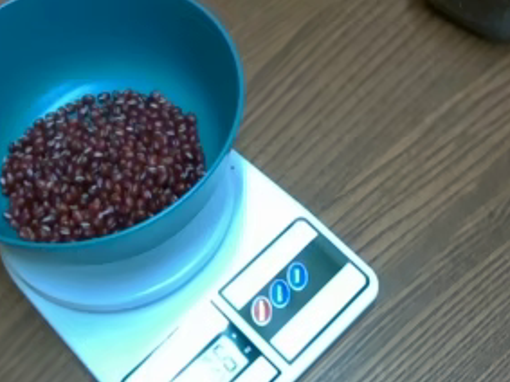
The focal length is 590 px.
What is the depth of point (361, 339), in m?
0.329
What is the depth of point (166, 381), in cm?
31.0
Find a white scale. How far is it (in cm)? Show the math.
Pixel: (197, 323)
Edge pixels: (90, 371), (275, 186)
Apparent size = sqrt((275 - 90)**2 + (371 - 186)**2) = 262 px
Real size ~ 15.0 cm
Depth = focal length * real size / apparent size = 590 * 15.0 / 262 = 33.8 cm
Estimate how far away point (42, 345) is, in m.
0.346
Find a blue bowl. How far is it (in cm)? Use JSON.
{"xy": [101, 33], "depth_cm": 35.4}
